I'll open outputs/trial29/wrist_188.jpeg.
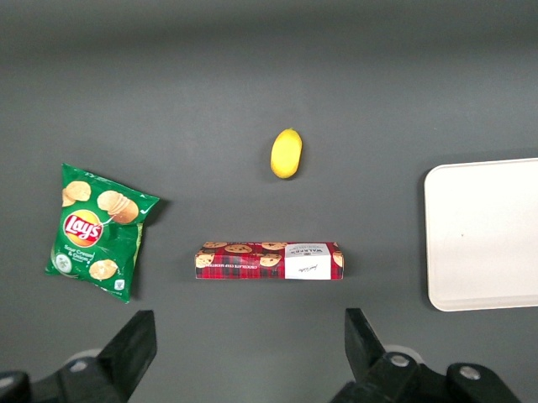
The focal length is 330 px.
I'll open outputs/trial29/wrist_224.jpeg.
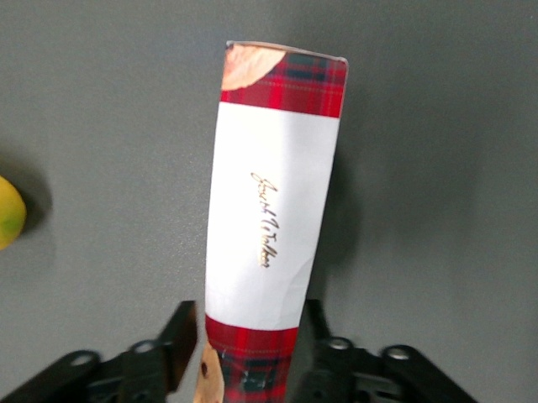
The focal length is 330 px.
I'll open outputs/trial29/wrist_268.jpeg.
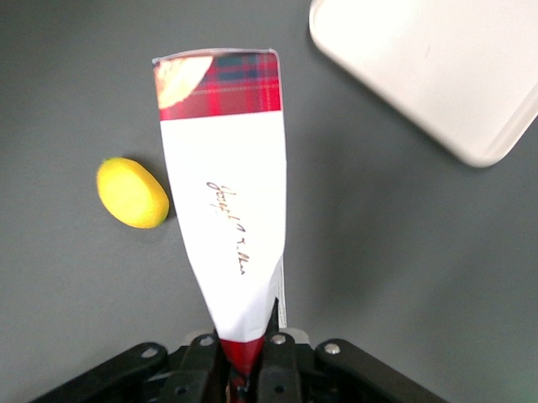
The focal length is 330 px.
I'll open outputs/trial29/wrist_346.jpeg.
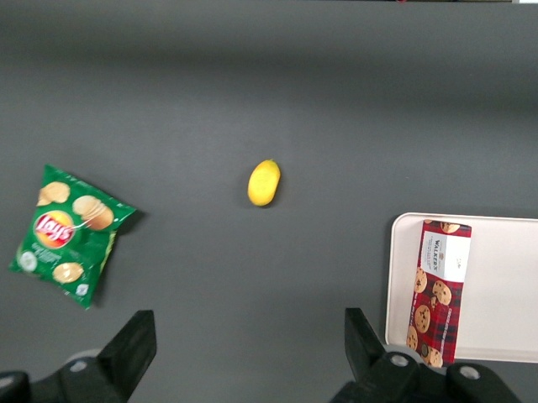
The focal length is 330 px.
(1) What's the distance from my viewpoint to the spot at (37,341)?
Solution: Roughly 0.607 m.
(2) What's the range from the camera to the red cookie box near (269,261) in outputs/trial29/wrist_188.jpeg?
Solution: Maybe 0.508 m.
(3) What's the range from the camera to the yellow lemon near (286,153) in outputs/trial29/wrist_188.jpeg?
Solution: I'd say 0.534 m.
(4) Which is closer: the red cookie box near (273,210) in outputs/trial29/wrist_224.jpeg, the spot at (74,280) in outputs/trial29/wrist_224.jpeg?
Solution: The red cookie box near (273,210) in outputs/trial29/wrist_224.jpeg, it seems.
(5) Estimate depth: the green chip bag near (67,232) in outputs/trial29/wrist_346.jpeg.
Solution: That's 0.547 m.
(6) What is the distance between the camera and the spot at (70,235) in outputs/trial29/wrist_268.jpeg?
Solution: That's 0.344 m.
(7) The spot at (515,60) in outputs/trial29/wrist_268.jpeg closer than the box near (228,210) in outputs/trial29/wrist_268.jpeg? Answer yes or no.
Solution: No.
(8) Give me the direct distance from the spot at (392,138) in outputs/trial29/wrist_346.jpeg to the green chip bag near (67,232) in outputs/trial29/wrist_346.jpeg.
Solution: Close to 0.596 m.
